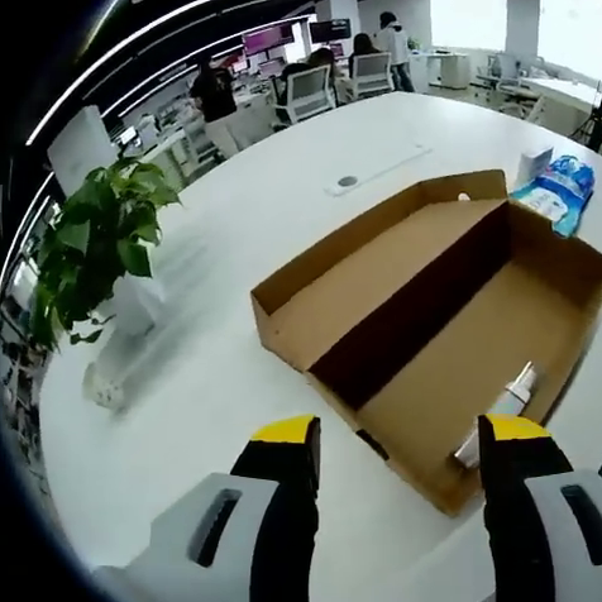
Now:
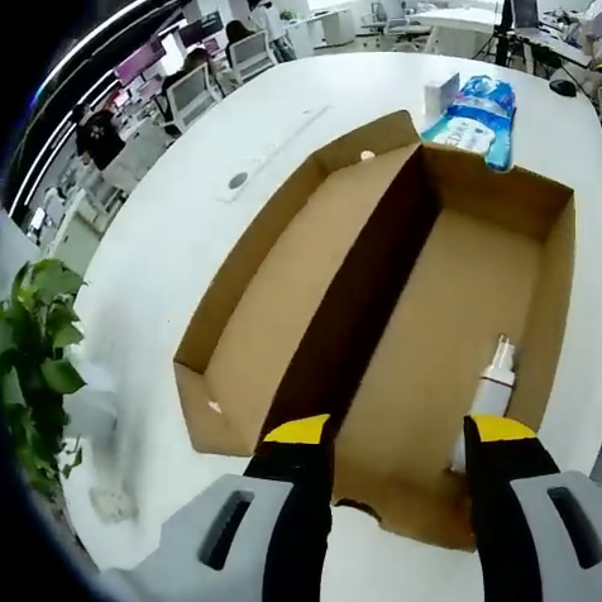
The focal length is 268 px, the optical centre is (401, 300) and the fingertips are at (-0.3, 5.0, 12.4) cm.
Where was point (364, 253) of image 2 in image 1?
[436, 273]
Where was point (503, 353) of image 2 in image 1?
[526, 376]
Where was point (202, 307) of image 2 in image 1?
[289, 267]
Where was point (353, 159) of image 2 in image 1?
[451, 197]
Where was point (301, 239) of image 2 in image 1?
[387, 247]
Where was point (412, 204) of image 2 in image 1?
[488, 247]
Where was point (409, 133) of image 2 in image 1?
[500, 189]
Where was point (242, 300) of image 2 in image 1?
[323, 276]
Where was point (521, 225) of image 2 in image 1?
[569, 286]
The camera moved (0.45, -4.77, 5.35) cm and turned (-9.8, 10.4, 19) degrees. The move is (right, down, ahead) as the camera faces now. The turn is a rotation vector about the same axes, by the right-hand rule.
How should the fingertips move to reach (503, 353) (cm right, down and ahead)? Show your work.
Same point in image 1: (526, 376)
Lens distortion: noticeable, but triangulation still works here
With the camera's turn undone = (526, 376) rotated by (9.8, -10.4, -19) degrees = (478, 293)
Disparity in y = 293 - 353 = -60 px
Pixels from centre = 293 - 300 = -7 px
Depth = (focal length * move down - pixels from centre * move ahead) / disparity = (268 * (-4.77) - (-7) * 5.35) / (-60) = (-1278.36 - (-37.45)) / (-60) = -1240.91 / (-60) = 20.7 cm
Right of the camera ≈ 8.5 cm
Down from the camera ≈ 4.4 cm
From the fingertips = (right, down, depth) - fingertips = (8.5, 4.4, 20.7) - (-0.3, 5.0, 12.4) = (8.8, -0.6, 8.3) cm
Would the fingertips close on that exact spot? no
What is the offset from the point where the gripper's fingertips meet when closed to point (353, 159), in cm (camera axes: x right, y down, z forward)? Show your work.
Same point in image 1: (451, 197)
Lens distortion: too large to triangulate
Depth by eye ≈ 27.9 cm
Right of the camera ≈ -5.6 cm
Down from the camera ≈ -16.4 cm
From the fingertips = (right, down, depth) - fingertips = (-5.6, -16.4, 27.9) - (-0.3, 5.0, 12.4) = (-5.3, -21.4, 15.5) cm
Would the fingertips close on that exact spot? no
